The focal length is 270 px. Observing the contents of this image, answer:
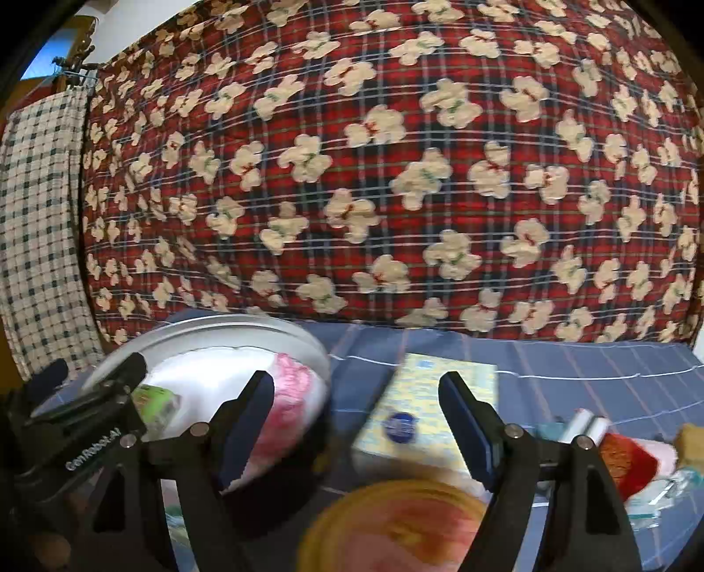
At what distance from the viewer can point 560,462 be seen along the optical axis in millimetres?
55

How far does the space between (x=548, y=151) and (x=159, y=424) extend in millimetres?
566

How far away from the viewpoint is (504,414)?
236 mm

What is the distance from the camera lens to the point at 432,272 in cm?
36.4

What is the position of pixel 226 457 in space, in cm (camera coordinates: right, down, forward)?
(-3.8, 4.6, 6.5)

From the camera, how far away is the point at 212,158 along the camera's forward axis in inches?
13.93

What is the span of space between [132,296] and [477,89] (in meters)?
0.873

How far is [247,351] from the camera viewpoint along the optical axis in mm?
331

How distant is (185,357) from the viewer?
1.001 feet

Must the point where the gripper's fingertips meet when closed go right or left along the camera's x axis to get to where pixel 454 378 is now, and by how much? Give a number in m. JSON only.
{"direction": "right", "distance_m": 0.040}

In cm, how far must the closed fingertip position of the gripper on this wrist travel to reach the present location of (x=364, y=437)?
6.6

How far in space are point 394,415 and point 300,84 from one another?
0.424 metres

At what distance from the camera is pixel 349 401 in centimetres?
27.2

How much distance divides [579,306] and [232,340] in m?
0.540

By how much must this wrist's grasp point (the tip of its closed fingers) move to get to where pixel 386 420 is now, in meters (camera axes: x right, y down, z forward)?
(0.022, 0.047, 0.050)

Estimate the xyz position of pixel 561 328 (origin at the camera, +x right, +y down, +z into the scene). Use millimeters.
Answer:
(350, 43, 360)

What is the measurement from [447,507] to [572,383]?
0.281m

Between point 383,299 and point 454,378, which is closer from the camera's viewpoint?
point 454,378

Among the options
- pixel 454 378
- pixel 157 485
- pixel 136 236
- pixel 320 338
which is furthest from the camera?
pixel 136 236

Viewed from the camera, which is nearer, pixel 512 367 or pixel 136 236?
pixel 512 367

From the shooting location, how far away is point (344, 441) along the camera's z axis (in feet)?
0.724

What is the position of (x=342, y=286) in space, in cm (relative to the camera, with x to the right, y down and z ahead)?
(-1.8, -2.5, 40.0)

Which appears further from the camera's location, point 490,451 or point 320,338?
point 320,338

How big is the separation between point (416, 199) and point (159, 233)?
531 millimetres

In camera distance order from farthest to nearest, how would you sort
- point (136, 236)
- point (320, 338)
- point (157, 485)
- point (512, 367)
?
point (136, 236) > point (320, 338) > point (512, 367) > point (157, 485)

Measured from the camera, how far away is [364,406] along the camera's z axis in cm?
26.4

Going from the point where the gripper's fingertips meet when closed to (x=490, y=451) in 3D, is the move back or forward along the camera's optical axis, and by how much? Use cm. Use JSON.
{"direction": "back", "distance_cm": 6.4}
